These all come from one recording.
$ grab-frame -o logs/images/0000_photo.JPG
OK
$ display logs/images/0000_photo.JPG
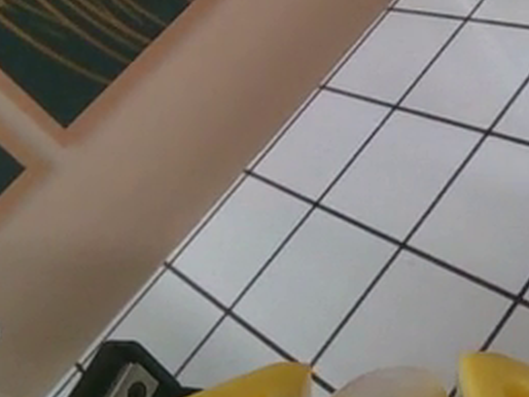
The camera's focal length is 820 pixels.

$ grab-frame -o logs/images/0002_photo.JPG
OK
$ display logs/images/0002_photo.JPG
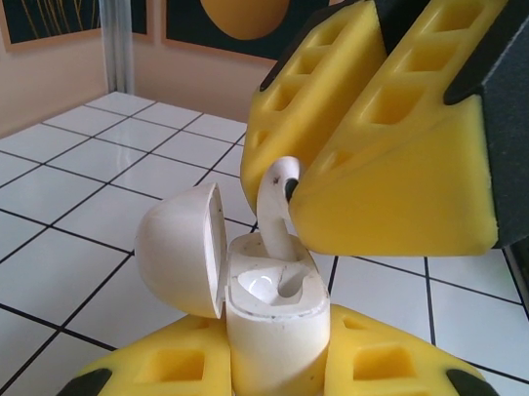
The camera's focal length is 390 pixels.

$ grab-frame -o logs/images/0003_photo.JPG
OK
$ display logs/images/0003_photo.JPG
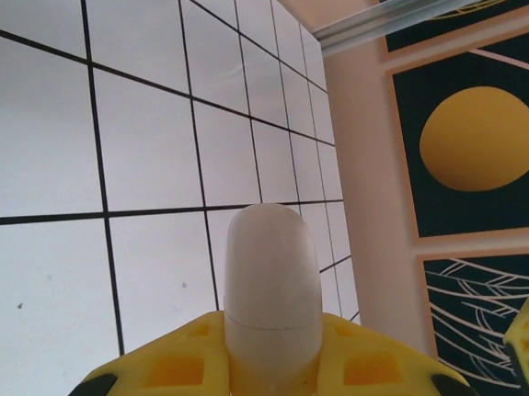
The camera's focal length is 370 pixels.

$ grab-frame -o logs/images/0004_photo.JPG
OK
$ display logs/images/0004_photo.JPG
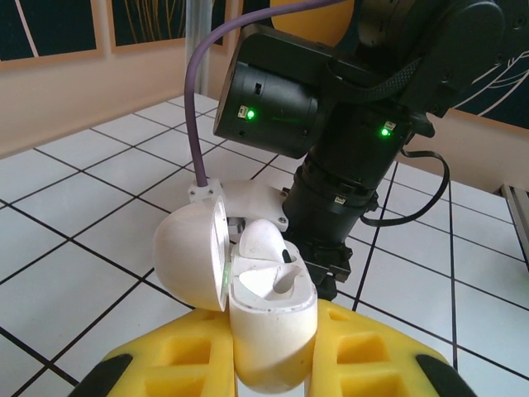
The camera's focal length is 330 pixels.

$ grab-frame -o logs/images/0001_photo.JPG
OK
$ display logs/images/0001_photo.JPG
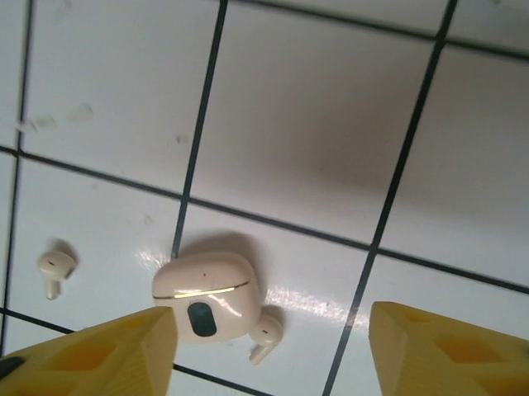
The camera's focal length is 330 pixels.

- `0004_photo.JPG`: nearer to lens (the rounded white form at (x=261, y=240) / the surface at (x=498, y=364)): rounded white form at (x=261, y=240)
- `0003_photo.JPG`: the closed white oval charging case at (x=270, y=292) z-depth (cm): 6.9
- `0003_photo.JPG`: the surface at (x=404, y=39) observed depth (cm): 67.2
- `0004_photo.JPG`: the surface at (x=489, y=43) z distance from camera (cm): 15.8
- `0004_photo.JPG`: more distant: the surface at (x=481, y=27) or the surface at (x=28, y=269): surface at (x=28, y=269)
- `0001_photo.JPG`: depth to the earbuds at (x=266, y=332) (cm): 16.7
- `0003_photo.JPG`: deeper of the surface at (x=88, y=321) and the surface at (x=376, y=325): surface at (x=376, y=325)
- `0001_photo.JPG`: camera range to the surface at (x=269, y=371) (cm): 18.2
